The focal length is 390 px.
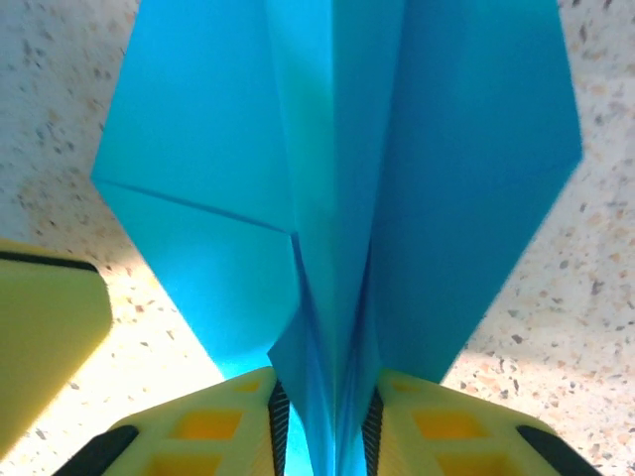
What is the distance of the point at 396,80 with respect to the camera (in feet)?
0.303

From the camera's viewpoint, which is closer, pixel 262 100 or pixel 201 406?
pixel 201 406

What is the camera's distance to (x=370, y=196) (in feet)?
0.323

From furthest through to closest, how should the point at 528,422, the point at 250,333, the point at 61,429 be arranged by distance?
the point at 61,429
the point at 250,333
the point at 528,422

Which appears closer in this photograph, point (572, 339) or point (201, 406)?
point (201, 406)

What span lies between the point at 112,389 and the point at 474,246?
123 mm

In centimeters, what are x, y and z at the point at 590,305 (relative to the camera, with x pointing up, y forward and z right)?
(-1.6, 9.8, 7.0)

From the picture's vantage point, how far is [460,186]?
9.5cm

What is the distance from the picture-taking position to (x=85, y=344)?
83 mm

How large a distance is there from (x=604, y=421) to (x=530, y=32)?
4.00 inches

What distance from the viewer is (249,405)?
7.0 cm

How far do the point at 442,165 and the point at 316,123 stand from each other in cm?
3.2

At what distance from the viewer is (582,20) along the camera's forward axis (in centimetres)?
8.6

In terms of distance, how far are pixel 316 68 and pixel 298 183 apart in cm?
2.7

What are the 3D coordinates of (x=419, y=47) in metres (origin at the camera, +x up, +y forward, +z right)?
(0.045, 0.090, 0.023)

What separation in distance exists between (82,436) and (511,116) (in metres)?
0.167

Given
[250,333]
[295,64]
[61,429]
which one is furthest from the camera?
[61,429]

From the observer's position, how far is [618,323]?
9.8 centimetres

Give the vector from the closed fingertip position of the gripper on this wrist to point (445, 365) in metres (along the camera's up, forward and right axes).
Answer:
(0.001, 0.013, 0.033)

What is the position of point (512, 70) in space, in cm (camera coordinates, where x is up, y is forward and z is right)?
(3.9, 8.7, 4.4)

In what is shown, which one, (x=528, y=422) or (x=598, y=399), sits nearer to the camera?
(x=528, y=422)

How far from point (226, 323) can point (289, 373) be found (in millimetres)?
36

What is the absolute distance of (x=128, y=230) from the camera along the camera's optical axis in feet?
0.377

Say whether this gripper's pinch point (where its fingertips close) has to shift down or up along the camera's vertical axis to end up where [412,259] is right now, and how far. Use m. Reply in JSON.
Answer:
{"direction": "up", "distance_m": 0.030}

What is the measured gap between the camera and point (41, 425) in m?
0.138

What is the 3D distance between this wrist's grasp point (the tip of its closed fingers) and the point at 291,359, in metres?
0.013

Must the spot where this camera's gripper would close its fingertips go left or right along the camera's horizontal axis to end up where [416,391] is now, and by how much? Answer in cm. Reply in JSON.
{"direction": "right", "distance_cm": 1.7}
